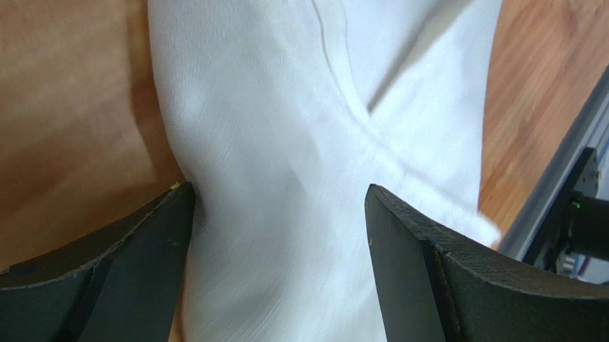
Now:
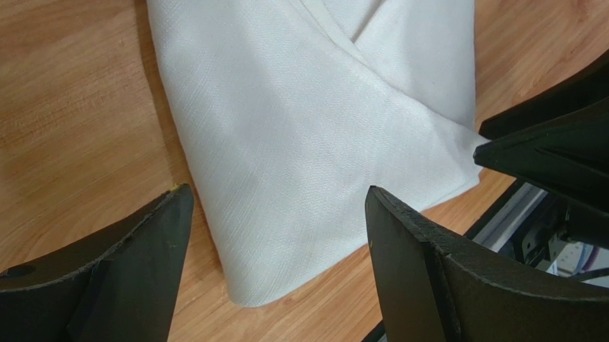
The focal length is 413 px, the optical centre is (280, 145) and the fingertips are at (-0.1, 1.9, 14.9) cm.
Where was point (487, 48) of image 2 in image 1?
[496, 82]
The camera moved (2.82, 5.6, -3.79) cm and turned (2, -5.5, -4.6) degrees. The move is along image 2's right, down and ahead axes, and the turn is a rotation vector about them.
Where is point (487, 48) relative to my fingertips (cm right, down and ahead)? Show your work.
Same point in image 1: (496, 82)
Lens distortion: small
Without the rotation = (496, 82) rotated by (-2, 5.5, 4.6) degrees = (552, 114)
Shift in y = 114 - 48 = 66 px
Pixels from centre = 114 - 145 = -31 px
Depth = (focal length × move down - pixels from centre × move ahead) / shift = (413 × 5.6 - (-31) × (-3.79)) / 66 = (2312.8 - 117.49) / 66 = 2195.31 / 66 = 33.3 cm
Right of the camera ≈ 16.9 cm
Down from the camera ≈ -7.9 cm
From the fingertips = (right, down, depth) - fingertips = (16.9, -7.9, 33.3) - (-0.1, 1.9, 14.9) = (17.0, -9.8, 18.4) cm
Between the fingers? no
